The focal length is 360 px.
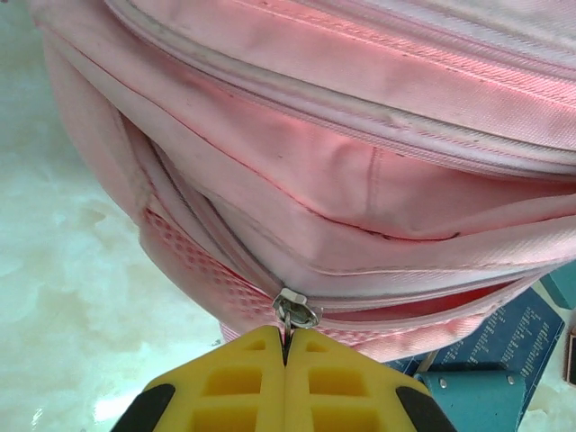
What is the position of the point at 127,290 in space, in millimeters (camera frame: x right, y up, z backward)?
(-94, -43, -214)

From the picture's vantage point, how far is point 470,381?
275 millimetres

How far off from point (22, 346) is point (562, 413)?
18.38 inches

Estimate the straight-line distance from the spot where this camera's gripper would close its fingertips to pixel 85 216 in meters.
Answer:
0.165

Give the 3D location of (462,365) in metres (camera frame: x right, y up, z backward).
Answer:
(0.149, -0.122, -0.291)

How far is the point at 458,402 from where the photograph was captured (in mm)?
265

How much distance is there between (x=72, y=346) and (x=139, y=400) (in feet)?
0.588

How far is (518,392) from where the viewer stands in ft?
0.945

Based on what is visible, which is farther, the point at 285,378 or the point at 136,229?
the point at 136,229

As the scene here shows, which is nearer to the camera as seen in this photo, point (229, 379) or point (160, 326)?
point (229, 379)

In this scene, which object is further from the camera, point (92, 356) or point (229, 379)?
point (92, 356)

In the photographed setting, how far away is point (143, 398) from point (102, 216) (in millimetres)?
174

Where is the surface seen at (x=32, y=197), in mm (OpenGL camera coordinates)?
(-140, 12, -197)

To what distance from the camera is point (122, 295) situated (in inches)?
8.39

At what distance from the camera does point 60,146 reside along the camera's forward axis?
0.202m

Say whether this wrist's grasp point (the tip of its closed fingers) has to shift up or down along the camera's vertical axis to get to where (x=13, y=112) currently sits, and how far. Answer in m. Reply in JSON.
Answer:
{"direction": "up", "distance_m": 0.094}

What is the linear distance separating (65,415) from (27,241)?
0.103 metres

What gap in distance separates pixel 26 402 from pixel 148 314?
78mm

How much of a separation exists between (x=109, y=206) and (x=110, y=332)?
75 mm

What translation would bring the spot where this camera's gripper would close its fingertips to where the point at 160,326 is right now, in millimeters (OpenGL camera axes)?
(-77, -33, -127)

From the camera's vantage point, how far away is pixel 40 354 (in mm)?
198

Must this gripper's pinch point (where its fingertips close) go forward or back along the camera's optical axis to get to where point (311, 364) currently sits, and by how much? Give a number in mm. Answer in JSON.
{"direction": "back", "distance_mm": 22}

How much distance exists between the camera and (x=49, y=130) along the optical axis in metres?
0.200

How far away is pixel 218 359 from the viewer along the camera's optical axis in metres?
0.074

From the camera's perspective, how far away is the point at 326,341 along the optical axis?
8.2 cm
